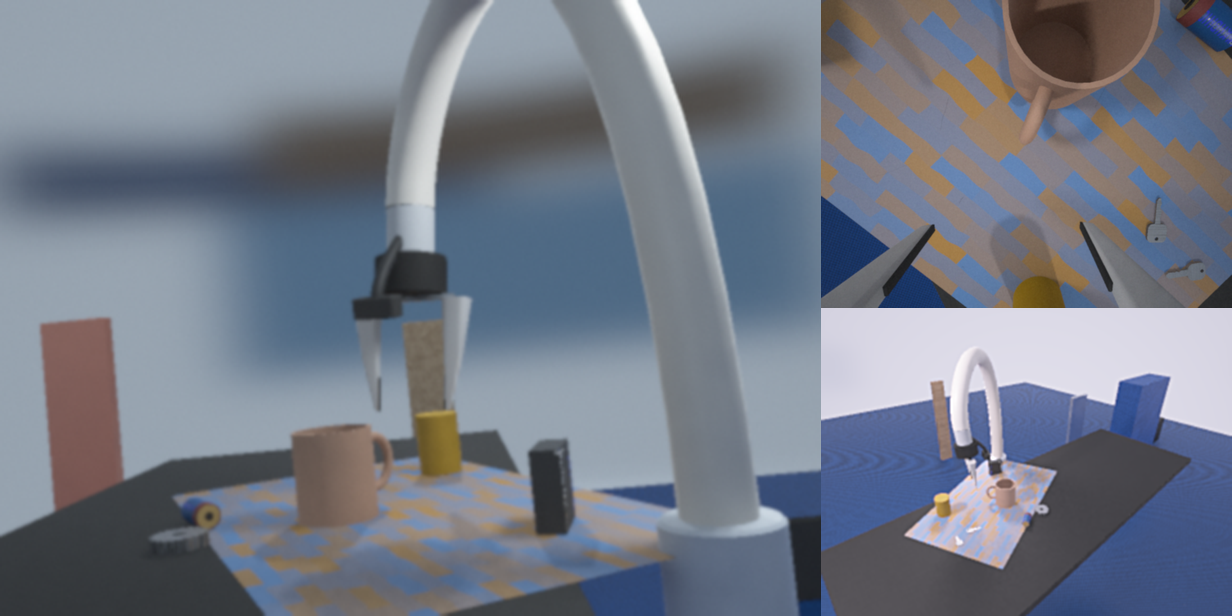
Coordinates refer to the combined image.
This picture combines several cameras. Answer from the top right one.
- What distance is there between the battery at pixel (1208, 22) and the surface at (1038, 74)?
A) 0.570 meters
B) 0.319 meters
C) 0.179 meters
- C
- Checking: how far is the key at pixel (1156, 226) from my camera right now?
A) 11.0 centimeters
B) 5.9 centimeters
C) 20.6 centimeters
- C
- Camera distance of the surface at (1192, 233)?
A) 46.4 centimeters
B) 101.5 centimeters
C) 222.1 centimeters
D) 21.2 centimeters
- D
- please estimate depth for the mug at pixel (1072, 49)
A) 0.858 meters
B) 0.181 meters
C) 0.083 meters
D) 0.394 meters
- B
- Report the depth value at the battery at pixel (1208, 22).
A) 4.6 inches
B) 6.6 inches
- B
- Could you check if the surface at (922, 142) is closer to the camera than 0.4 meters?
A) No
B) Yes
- B
